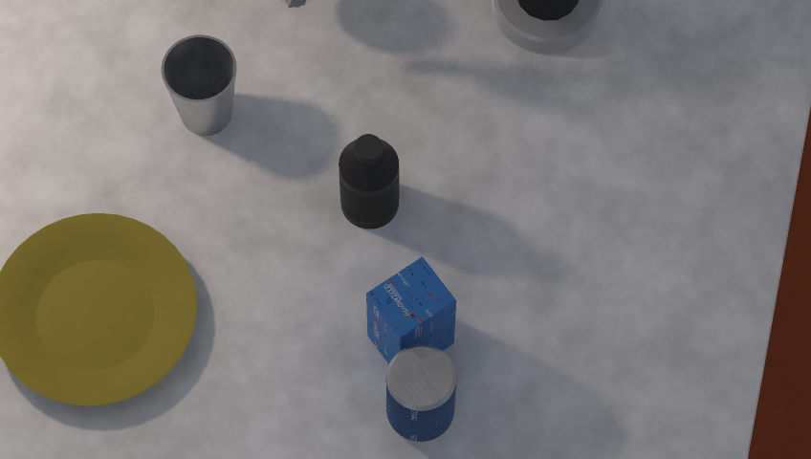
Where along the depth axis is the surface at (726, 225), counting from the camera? 2.72 m, roughly.
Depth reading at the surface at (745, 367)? The depth is 2.66 m.
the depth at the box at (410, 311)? 2.54 m or so.
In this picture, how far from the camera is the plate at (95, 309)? The camera is 2.68 m from the plate at (95, 309).
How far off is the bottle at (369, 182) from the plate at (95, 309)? Approximately 0.34 m.
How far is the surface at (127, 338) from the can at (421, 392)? Straight line: 0.35 m.
